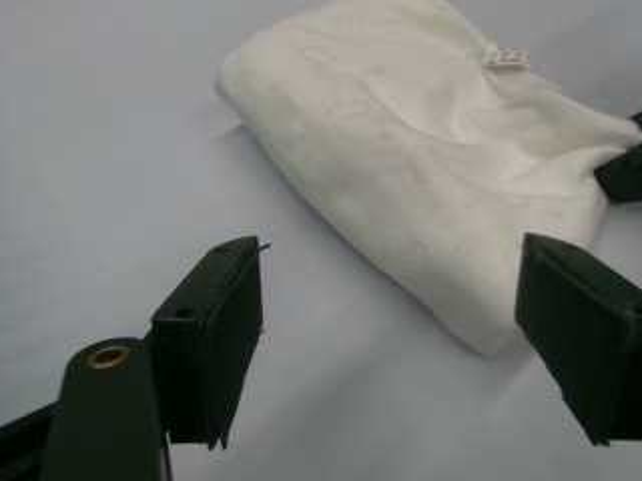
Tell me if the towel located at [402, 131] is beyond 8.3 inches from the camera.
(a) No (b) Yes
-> a
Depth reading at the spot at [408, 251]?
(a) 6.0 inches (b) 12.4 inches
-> a
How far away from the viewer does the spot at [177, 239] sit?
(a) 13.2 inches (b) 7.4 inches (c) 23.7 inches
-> b
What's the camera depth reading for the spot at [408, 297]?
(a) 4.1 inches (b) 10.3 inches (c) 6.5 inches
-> c
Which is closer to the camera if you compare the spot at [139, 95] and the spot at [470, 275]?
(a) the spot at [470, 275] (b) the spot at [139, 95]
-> a
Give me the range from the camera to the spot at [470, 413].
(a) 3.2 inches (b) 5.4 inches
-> b
